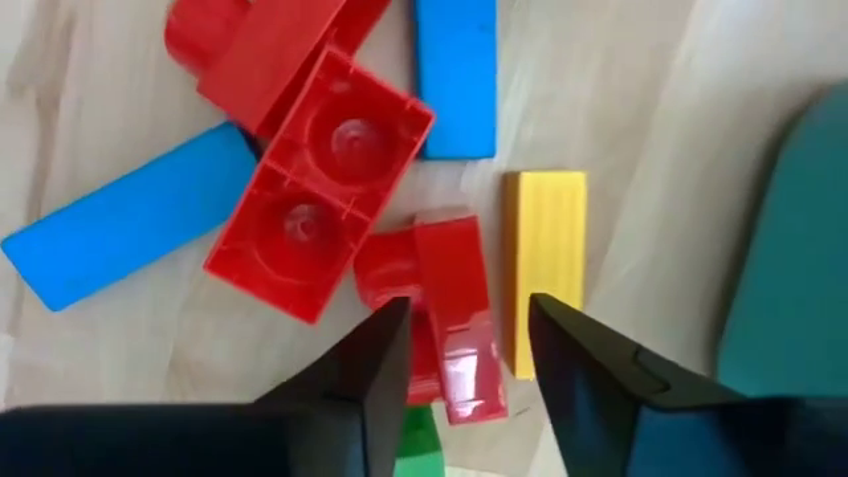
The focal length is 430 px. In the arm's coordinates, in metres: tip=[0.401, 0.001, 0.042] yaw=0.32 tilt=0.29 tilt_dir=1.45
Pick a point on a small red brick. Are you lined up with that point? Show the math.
Small red brick: pixel (451, 318)
Going straight down, the gripper lands at: (455, 299)
Gap right in the picture ≈ -0.001 m
Gap up in the picture ≈ -0.006 m
Picture right, in the arm's axes = (cos(yaw), sin(yaw)) = (cos(0.32), sin(0.32)) = (0.949, 0.315)
Picture up, in the arm's axes = (-sin(yaw), cos(yaw)) = (-0.315, 0.949)
Move = gap right × picture right + gap up × picture up = -0.001 × (0.949, 0.315) + (-0.006) × (-0.315, 0.949) = (0.001, -0.006) m
New position = tip + move = (0.401, 0.001) + (0.001, -0.006) = (0.402, -0.005) m
Distance to move = √(0.001² + (-0.006)²) = 0.006 m
Lined up (within 0.02 m)? 0.006 < 0.02, so yes
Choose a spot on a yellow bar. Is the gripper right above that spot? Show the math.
Yellow bar: pixel (546, 266)
Going straight down, the gripper lands at: (455, 299)
Gap right in the picture ≈ 0.037 m
Gap up in the picture ≈ 0.006 m
Picture right, in the arm's axes = (cos(yaw), sin(yaw)) = (cos(0.32), sin(0.32)) = (0.949, 0.315)
Picture up, in the arm's axes = (-sin(yaw), cos(yaw)) = (-0.315, 0.949)
Move = gap right × picture right + gap up × picture up = 0.037 × (0.949, 0.315) + 0.006 × (-0.315, 0.949) = (0.033, 0.017) m
New position = tip + move = (0.401, 0.001) + (0.033, 0.017) = (0.434, 0.018) m
Distance to move = √(0.033² + 0.017²) = 0.037 m
Lined up (within 0.02 m)? 0.037 ≥ 0.02, so no
